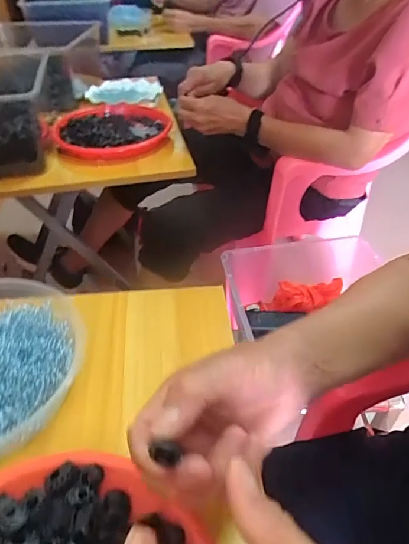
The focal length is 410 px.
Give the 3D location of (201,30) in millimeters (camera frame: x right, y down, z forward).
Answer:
(-10, -869, 1483)

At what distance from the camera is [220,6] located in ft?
5.009

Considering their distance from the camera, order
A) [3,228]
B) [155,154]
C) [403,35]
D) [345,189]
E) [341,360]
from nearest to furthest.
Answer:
[341,360] < [403,35] < [155,154] < [345,189] < [3,228]

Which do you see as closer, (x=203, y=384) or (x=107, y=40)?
(x=203, y=384)

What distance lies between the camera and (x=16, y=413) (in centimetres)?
32.9

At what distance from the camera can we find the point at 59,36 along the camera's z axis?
3.886ft

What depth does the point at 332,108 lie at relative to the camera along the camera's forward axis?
0.774m

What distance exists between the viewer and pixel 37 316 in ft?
1.255

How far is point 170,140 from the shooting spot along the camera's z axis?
0.827 metres

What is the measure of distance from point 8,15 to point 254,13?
1.199 meters

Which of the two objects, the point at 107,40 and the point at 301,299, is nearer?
the point at 301,299

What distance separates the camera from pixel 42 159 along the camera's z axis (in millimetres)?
754

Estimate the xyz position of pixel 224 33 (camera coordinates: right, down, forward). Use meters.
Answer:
(0.070, -0.848, 1.466)

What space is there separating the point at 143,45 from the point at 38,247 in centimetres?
94.4

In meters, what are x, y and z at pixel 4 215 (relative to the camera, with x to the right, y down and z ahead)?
(-0.622, -0.177, 1.282)

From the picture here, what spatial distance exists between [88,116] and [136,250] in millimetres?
570

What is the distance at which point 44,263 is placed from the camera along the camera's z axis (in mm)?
1130

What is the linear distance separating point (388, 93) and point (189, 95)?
0.355m

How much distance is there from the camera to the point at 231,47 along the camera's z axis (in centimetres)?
147.8

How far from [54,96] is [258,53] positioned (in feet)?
2.778

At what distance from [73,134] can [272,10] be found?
3.807 ft

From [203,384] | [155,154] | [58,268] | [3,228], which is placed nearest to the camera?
[203,384]

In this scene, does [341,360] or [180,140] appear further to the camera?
[180,140]
